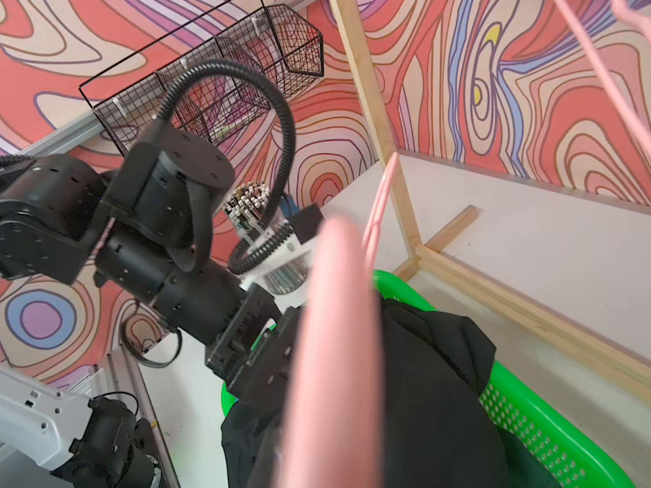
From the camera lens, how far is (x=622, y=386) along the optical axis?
0.43 meters

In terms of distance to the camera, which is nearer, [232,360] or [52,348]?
[232,360]

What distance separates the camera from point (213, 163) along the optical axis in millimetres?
276

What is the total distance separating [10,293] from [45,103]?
30.5 cm

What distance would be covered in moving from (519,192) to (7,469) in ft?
3.23

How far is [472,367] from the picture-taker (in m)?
0.39

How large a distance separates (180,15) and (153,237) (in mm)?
524

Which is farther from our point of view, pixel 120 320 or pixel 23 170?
pixel 120 320

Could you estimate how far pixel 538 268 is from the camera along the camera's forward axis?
58.1cm

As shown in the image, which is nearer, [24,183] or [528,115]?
[24,183]

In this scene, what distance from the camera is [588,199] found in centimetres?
64.4

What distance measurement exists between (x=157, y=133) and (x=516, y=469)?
407 millimetres

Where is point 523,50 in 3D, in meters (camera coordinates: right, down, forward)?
(0.308, -0.286, 0.618)

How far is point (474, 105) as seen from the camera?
0.74m

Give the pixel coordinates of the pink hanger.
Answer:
[332,391]

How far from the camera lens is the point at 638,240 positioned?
562 mm

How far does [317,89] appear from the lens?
84.6 cm

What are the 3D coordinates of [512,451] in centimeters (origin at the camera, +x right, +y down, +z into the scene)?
(17.3, 18.0, 38.0)
